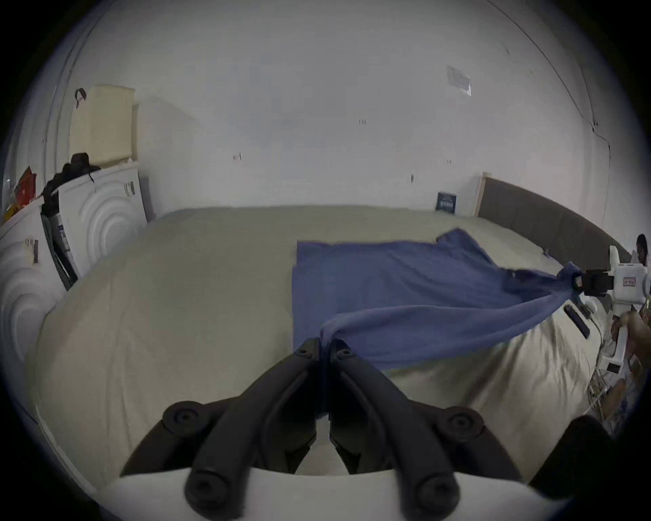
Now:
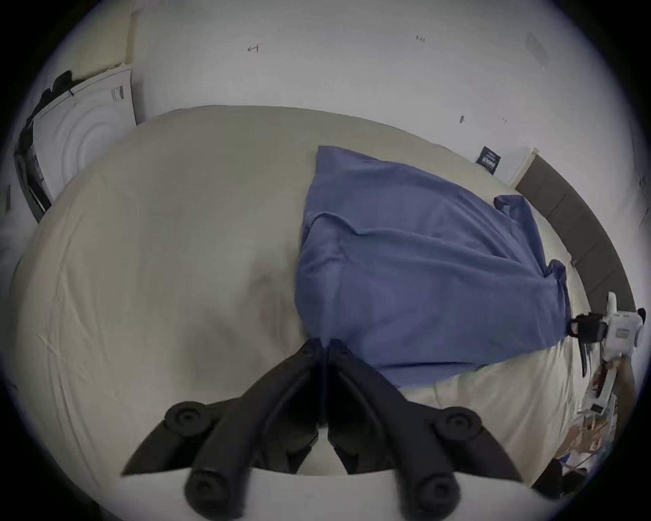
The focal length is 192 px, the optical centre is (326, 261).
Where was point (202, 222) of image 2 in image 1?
[238, 302]
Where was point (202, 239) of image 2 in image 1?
[241, 311]
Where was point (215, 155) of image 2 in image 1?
[232, 257]
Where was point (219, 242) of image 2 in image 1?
[252, 312]
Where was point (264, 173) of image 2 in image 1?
[269, 269]
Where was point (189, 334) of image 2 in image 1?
[244, 357]
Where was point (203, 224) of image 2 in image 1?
[239, 304]
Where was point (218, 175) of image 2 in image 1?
[239, 273]
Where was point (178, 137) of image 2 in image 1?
[195, 240]
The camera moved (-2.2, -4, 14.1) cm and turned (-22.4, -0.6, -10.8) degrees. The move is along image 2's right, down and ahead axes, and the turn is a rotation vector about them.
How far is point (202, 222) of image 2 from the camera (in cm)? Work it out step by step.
In image 1: (238, 302)
Lens distortion: too large to triangulate
Depth by eye ≈ 16.9 cm
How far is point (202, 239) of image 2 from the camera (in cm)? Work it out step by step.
In image 1: (241, 311)
Lens distortion: too large to triangulate
Depth by eye ≈ 15.7 cm
